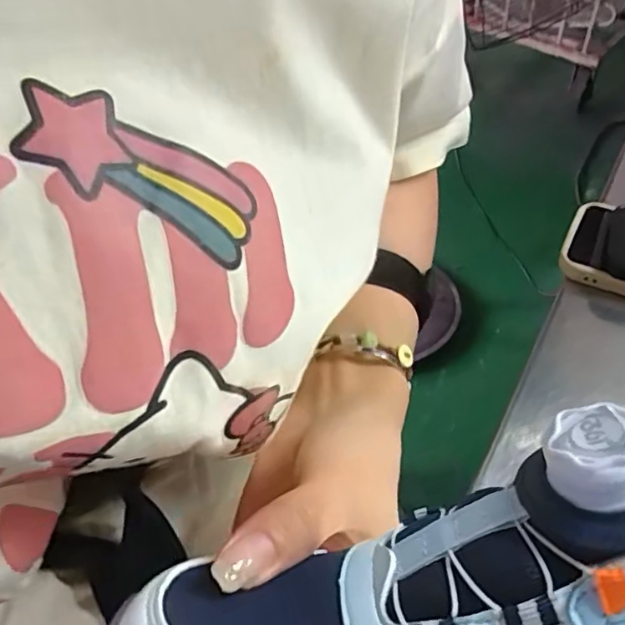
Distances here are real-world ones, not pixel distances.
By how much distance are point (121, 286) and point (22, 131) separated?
3.6cm

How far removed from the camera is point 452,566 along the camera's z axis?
13.9 centimetres

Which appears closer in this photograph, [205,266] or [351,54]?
[205,266]

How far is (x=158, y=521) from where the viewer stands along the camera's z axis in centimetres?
25.4

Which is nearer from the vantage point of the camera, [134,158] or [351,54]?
[134,158]

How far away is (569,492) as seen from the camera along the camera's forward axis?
132 mm

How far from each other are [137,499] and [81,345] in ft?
0.428

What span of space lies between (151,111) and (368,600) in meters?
0.131

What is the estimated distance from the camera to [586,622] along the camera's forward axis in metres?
0.122

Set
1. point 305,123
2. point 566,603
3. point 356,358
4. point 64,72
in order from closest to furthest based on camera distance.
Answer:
point 566,603 → point 64,72 → point 305,123 → point 356,358

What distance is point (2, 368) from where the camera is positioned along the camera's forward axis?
0.453 feet

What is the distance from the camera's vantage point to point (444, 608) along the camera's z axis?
134mm

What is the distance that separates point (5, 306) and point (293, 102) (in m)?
0.092

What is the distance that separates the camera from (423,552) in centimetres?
14.8

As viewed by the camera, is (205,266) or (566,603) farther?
(205,266)

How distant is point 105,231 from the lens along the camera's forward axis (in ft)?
0.482

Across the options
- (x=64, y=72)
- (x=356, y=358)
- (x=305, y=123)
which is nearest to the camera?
(x=64, y=72)

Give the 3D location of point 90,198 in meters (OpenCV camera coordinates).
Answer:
(-0.046, -0.024, 0.145)

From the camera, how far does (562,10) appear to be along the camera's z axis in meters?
1.813

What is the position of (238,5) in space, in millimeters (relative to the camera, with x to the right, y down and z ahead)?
(-16, -75, 161)

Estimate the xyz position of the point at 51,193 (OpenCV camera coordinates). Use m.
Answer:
(-0.052, -0.024, 0.141)

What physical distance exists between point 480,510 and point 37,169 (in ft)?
0.422

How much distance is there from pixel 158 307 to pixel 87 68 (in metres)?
0.054
